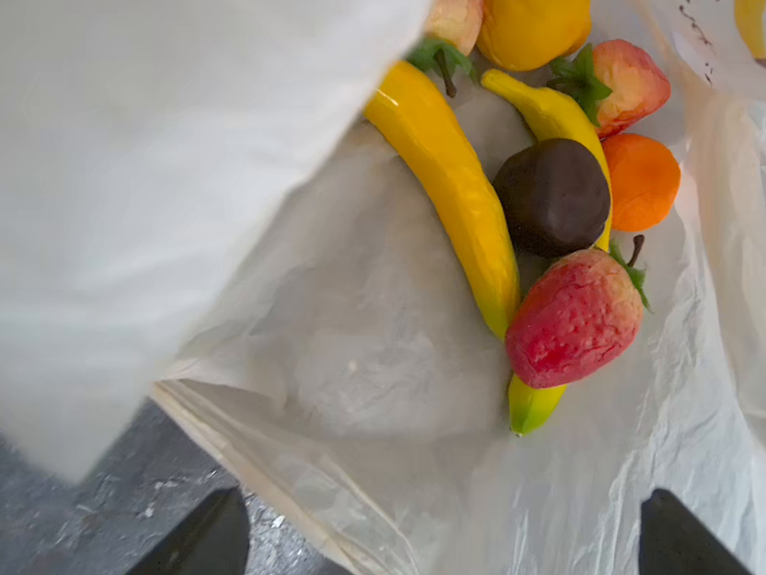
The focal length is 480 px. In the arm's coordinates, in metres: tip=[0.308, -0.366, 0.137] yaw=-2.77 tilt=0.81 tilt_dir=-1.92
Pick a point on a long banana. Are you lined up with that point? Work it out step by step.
Long banana: pixel (408, 109)
Where the gripper would land if lowered straight down: (258, 413)
Error right in the picture: about 0.051 m
Error up in the picture: about 0.121 m
Picture right, in the arm's axes = (cos(yaw), sin(yaw)) = (cos(-2.77), sin(-2.77)) = (-0.932, -0.363)
Picture up, in the arm's axes = (-sin(yaw), cos(yaw)) = (0.363, -0.932)
Move = error right * picture right + error up * picture up = 0.051 * (-0.932, -0.363) + 0.121 * (0.363, -0.932) = (-0.004, -0.131) m
Target = tip + move = (0.308, -0.366) + (-0.004, -0.131) = (0.304, -0.497) m
Distance to move = sqrt((-0.004)^2 + (-0.131)^2) = 0.131 m
Lined up (within 0.02 m)? 0.131 >= 0.02, so no
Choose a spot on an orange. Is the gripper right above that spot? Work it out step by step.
Orange: pixel (646, 175)
Where the gripper would land if lowered straight down: (258, 413)
Error right in the picture: about 0.214 m
Error up in the picture: about 0.114 m
Picture right, in the arm's axes = (cos(yaw), sin(yaw)) = (cos(-2.77), sin(-2.77)) = (-0.932, -0.363)
Picture up, in the arm's axes = (-sin(yaw), cos(yaw)) = (0.363, -0.932)
Move = error right * picture right + error up * picture up = 0.214 * (-0.932, -0.363) + 0.114 * (0.363, -0.932) = (-0.158, -0.184) m
Target = tip + move = (0.308, -0.366) + (-0.158, -0.184) = (0.150, -0.550) m
Distance to move = sqrt((-0.158)^2 + (-0.184)^2) = 0.243 m
Lined up (within 0.02 m)? 0.243 >= 0.02, so no
